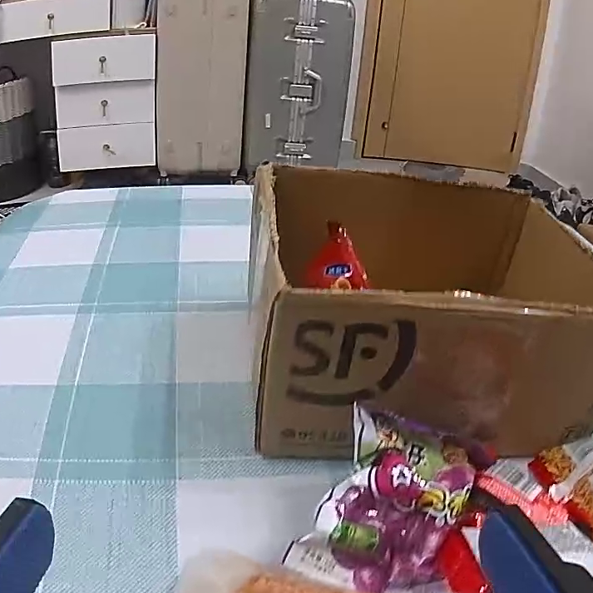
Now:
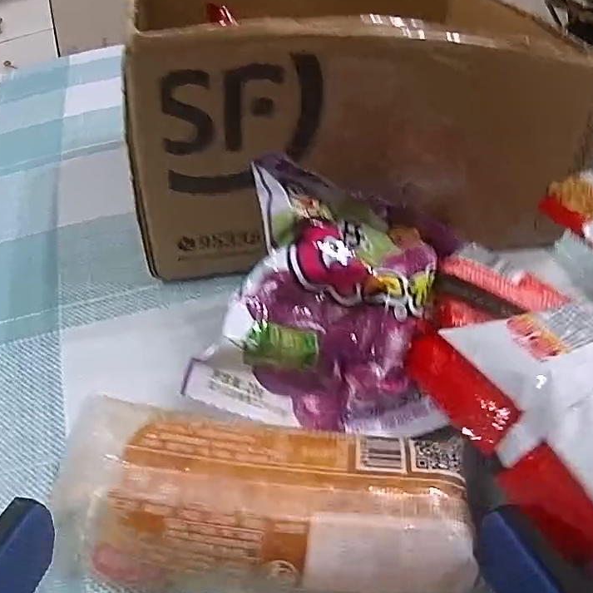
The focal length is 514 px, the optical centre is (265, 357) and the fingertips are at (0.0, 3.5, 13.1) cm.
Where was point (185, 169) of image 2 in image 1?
[301, 385]
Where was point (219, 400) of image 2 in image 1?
[306, 569]
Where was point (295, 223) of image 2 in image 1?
[377, 450]
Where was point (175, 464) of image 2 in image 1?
out of view
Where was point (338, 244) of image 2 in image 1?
[405, 470]
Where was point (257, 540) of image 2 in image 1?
out of view
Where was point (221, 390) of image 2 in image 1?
[308, 562]
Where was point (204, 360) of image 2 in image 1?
[300, 542]
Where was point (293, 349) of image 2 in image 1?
[361, 540]
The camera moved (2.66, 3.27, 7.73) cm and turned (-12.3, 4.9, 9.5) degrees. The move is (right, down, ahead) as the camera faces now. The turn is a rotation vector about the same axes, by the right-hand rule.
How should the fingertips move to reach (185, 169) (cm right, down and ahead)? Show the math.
In image 1: (301, 385)
Lens distortion: too large to triangulate
Depth ≈ 20.5 cm
Right of the camera ≈ -3.4 cm
Down from the camera ≈ -8.0 cm
From the fingertips = (right, down, depth) − fingertips = (-3.4, -8.0, 20.5) − (0.0, 3.5, 13.1) = (-3.4, -11.5, 7.4) cm
Between the fingers? no
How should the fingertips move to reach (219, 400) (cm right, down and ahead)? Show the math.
In image 1: (306, 569)
Lens distortion: too large to triangulate
Depth ≈ 17.0 cm
Right of the camera = (x − centre x) × depth ÷ focal length = (219 − 265) × 17.0 ÷ 514 = -1.5 cm
Down from the camera = (y − centre y) × depth ÷ focal length = (400 − 357) × 17.0 ÷ 514 = 1.4 cm
From the fingertips = (right, down, depth) − fingertips = (-1.5, 1.4, 17.0) − (0.0, 3.5, 13.1) = (-1.5, -2.1, 3.9) cm
Between the fingers? no
